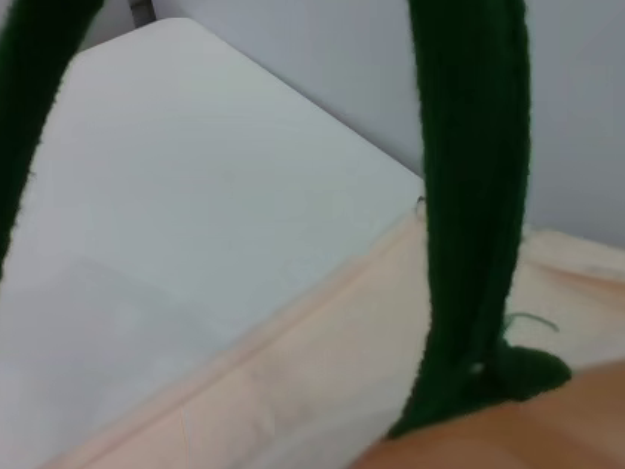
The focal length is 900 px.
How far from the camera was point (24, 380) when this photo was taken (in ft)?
1.475

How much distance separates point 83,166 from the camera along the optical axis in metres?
0.592

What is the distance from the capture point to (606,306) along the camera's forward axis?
0.425 meters

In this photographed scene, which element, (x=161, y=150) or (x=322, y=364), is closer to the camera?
(x=322, y=364)

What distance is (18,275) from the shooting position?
51.3 centimetres

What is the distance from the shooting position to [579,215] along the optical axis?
1.509ft

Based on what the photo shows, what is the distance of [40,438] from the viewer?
0.420 metres

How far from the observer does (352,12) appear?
53.5cm

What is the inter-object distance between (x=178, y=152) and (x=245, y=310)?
0.163 meters

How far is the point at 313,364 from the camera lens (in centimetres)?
43.0

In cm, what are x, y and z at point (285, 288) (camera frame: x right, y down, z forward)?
(-1.4, 2.9, 47.4)

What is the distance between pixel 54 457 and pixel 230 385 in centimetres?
8.6

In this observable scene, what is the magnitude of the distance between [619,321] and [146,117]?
353 millimetres

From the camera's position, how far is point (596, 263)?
44.8cm

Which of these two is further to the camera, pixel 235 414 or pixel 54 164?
pixel 54 164

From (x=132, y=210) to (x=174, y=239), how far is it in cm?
4.5

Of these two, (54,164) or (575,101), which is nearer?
(575,101)

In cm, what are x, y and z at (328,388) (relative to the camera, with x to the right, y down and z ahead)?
(0.8, 7.1, 41.7)

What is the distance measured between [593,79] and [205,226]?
0.230 metres

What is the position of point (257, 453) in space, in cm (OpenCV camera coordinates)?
(-2.4, 9.6, 39.4)

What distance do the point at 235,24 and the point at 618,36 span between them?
0.348 metres
